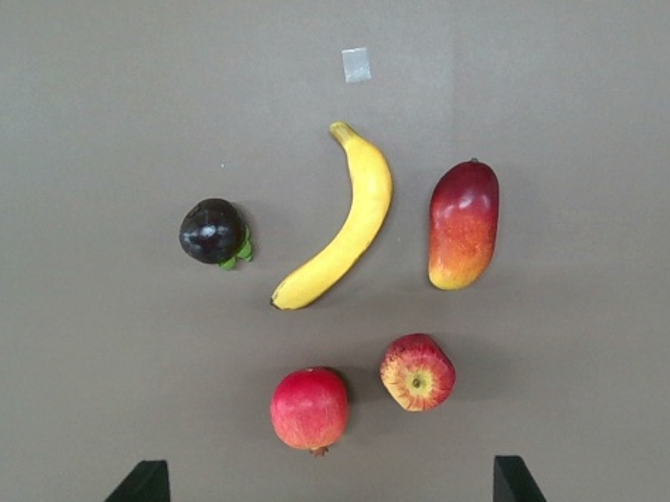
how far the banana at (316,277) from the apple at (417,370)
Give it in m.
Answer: approximately 0.129 metres
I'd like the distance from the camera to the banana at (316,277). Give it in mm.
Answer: approximately 524 millimetres
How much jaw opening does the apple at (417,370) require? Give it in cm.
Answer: approximately 7.2 centimetres
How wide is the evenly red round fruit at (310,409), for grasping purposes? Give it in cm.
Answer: approximately 7.4 centimetres
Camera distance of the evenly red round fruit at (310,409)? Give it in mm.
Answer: approximately 519 millimetres
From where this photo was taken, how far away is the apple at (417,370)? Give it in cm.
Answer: approximately 50.9 centimetres
